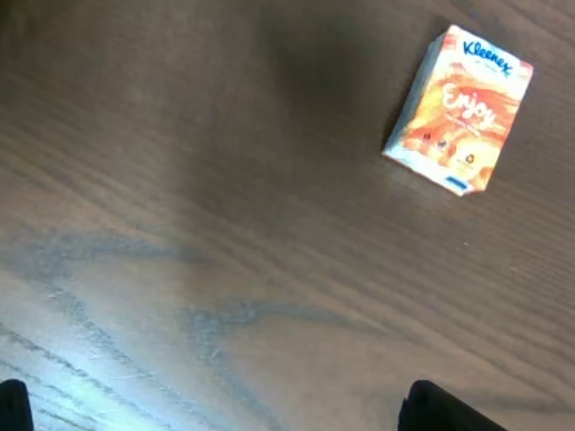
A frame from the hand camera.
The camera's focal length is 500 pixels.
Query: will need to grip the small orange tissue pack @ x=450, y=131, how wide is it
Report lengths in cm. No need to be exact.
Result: Around 5 cm, I'd say.
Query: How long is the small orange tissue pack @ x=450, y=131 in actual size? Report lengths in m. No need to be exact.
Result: Around 0.07 m long.
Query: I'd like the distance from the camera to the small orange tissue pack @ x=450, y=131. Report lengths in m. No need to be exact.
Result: Approximately 0.25 m.
